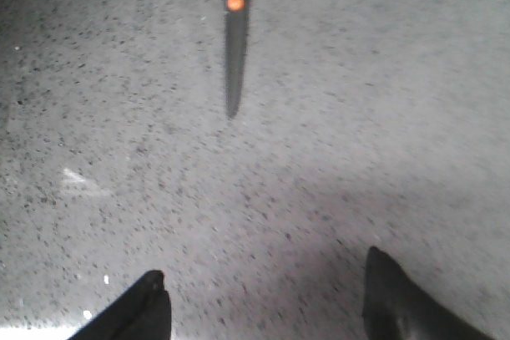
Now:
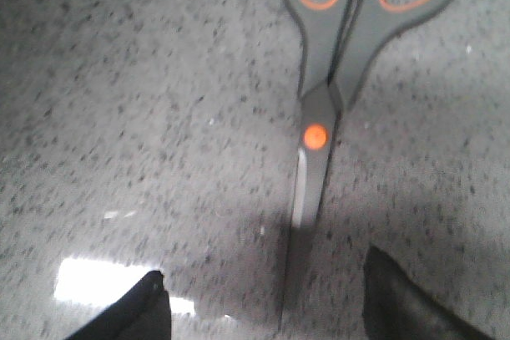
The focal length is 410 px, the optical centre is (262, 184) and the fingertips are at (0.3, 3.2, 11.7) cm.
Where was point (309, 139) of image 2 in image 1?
[230, 3]
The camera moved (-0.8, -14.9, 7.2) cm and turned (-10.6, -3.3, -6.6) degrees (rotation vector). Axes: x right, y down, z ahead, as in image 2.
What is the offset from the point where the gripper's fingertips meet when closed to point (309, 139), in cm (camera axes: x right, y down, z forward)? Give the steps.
In image 1: (230, 3)
Lens distortion: small
With the camera's turn undone = (230, 3) rotated by (10.6, 3.3, 6.6) degrees = (279, -98)
Parallax in y = -98 - 139 = -237 px
Pixels from centre = -98 - 184 = -282 px
Depth = (focal length * move down - pixels from centre * move ahead) / parallax = (410 * (-14.9) - (-282) * 7.2) / (-237) = (-6109 - (-2030.4)) / (-237) = -4078.6 / (-237) = 17.2 cm
Right of the camera = (x - centre x) * depth / focal length = (309 - 262) * 17.2 / 410 = 2.0 cm
Down from the camera = (y - centre y) * depth / focal length = (139 - 184) * 17.2 / 410 = -1.9 cm
Offset = (right, down, depth) - fingertips = (2.0, -1.9, 17.2) - (0.3, 3.2, 11.7) = (1.7, -5.1, 5.5) cm
Between the fingers? no
